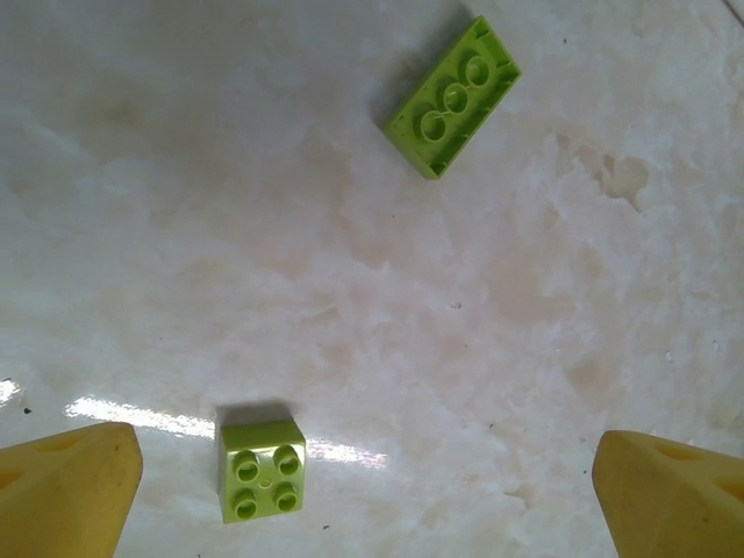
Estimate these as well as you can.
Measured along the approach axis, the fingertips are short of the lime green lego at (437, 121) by 0.14 m.
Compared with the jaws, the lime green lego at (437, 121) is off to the right.
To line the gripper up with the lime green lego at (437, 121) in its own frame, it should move 0.03 m right and 0.05 m up.
